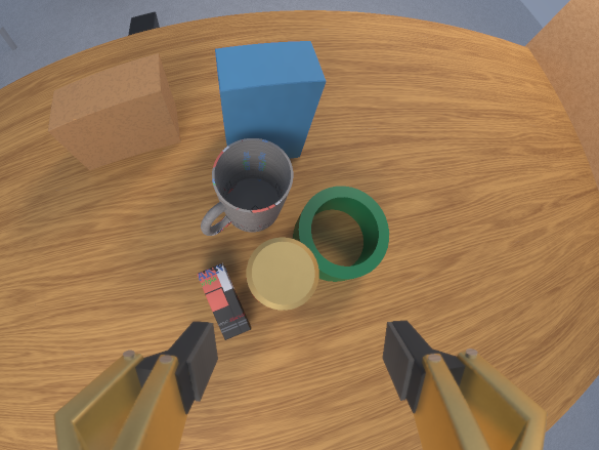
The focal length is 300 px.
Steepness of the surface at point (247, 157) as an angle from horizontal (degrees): 88
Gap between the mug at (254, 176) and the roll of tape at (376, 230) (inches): 0.8
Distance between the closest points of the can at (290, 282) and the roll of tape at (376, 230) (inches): 0.5
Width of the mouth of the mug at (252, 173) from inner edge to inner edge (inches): 2.8
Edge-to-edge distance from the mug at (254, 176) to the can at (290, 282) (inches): 1.3
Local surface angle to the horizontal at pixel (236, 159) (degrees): 88
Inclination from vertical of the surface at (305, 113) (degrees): 0
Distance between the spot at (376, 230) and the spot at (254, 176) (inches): 6.2
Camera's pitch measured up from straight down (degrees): 17
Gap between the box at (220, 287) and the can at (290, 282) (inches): 0.6
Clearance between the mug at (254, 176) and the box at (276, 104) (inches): 0.6
